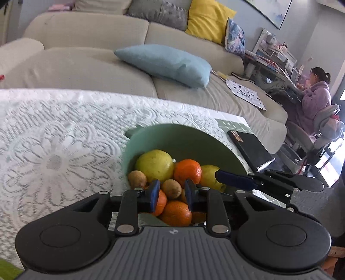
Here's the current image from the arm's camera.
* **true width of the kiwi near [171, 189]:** 2.4 centimeters.
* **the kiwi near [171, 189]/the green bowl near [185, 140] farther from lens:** The green bowl.
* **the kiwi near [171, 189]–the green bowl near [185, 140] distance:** 11.1 centimeters.
